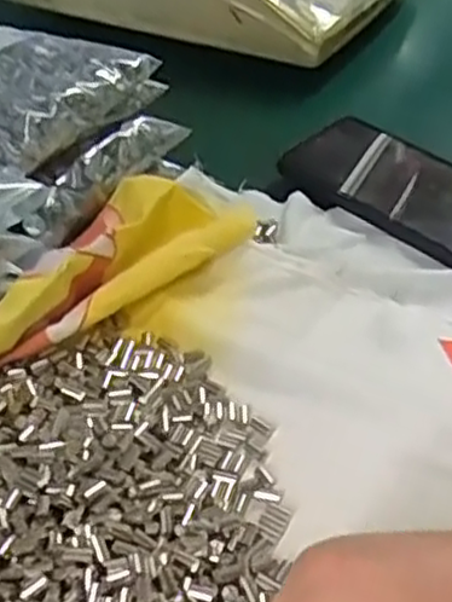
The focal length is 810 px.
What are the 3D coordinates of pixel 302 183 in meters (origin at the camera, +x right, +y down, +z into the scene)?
(0.050, -0.075, 0.520)

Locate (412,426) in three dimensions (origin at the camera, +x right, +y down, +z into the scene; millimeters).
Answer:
(87, 58, 372)

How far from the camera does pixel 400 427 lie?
370mm

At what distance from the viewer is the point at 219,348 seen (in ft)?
1.36

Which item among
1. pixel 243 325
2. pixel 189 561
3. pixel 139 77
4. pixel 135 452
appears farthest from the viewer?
pixel 139 77

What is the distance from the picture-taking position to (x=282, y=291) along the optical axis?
44.5cm

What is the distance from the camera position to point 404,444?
14.23 inches

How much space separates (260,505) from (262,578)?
36 millimetres

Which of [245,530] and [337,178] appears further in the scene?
[337,178]

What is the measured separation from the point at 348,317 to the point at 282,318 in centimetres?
3.6

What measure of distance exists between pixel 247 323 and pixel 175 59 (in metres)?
0.34

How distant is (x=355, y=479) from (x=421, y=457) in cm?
3.2

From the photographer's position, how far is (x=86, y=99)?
0.44 metres

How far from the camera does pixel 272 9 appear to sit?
627 millimetres

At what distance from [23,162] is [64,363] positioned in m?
0.10

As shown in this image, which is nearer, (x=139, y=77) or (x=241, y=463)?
(x=241, y=463)

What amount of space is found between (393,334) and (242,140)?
0.35 meters

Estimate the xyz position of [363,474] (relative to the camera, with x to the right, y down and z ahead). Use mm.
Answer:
(61, 77, 352)

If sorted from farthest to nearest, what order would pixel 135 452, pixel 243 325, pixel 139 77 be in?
pixel 139 77 > pixel 243 325 > pixel 135 452

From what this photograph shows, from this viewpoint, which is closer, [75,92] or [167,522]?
[167,522]

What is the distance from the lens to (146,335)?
1.405 ft

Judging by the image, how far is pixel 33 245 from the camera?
40.0 centimetres

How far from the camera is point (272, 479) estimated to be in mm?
353
